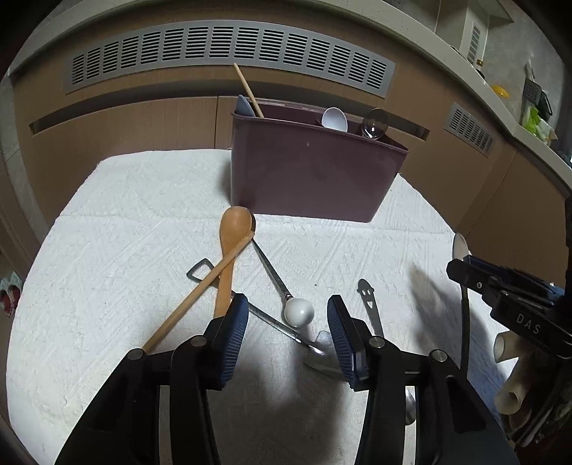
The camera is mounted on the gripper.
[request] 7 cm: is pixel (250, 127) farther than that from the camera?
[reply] Yes.
